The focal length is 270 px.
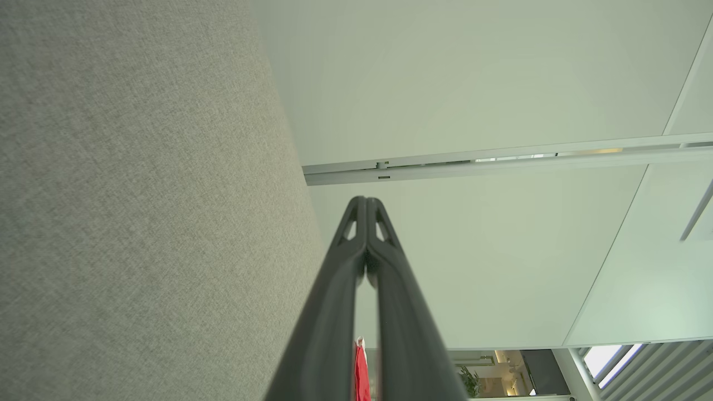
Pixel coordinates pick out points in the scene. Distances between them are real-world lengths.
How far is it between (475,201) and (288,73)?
1.970ft

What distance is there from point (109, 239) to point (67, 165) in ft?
0.120

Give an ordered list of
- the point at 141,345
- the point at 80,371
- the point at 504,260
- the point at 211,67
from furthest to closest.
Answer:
the point at 504,260 > the point at 211,67 > the point at 141,345 > the point at 80,371

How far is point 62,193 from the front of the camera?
4.07 inches

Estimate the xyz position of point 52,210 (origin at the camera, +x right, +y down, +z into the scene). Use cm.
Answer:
(-11.9, 0.7, 10.0)

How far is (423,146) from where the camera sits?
0.710m

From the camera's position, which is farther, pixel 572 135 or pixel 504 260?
pixel 504 260

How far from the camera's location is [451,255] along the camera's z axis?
894 millimetres

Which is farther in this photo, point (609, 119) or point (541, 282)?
point (541, 282)

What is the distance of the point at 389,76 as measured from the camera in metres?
0.616

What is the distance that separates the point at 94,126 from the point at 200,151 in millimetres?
62

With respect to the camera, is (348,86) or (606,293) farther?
(606,293)

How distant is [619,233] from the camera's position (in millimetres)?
767

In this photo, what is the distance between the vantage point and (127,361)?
0.416 feet

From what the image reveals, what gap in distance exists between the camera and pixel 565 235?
0.796m

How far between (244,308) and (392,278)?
189 mm

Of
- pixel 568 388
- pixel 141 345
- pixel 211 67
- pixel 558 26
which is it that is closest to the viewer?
pixel 141 345

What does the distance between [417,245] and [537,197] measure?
371mm

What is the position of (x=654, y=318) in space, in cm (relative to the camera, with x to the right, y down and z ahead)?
(112.7, 47.4, 95.1)

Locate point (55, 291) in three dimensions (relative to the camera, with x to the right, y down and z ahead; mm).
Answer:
(-119, 39, 100)

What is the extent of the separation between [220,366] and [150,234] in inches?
4.38

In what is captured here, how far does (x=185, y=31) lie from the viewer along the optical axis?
0.548ft

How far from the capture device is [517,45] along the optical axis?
1.800 feet
